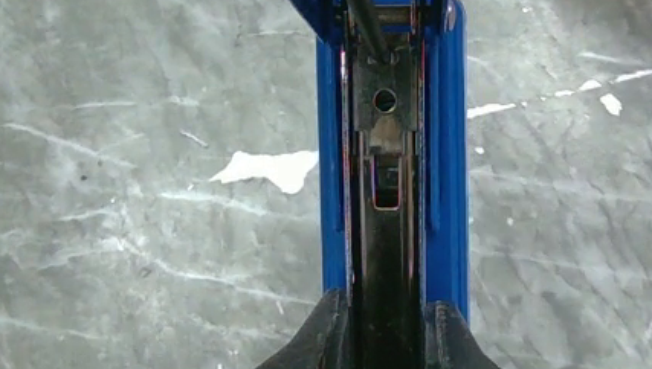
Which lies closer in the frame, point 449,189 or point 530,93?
point 449,189

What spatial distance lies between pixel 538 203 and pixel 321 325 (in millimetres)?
142

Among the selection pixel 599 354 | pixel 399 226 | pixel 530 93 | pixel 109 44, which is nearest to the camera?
pixel 399 226

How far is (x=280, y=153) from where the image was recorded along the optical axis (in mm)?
254

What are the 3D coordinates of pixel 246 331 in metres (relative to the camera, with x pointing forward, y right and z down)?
(0.240, -0.028, 0.053)

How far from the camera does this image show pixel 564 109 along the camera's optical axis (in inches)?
9.59

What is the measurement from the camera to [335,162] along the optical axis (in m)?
0.143

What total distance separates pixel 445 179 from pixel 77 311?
0.166 metres

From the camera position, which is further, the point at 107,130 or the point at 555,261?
the point at 107,130

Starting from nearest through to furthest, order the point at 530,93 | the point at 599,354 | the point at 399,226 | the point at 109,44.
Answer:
the point at 399,226, the point at 599,354, the point at 530,93, the point at 109,44

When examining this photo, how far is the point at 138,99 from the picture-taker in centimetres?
26.6

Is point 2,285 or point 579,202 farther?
point 2,285

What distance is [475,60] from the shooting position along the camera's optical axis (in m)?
0.252

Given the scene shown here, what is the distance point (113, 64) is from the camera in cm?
27.0

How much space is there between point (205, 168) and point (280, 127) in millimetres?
32

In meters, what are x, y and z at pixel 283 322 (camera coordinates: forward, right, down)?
(0.239, -0.015, 0.050)

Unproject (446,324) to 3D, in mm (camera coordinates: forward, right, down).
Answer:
(118, 22, 26)

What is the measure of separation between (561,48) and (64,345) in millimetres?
214

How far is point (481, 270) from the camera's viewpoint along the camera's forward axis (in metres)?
0.234

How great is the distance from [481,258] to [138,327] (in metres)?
0.126

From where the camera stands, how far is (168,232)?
0.252 meters

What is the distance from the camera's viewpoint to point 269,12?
26.7cm

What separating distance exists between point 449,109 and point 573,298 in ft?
0.399
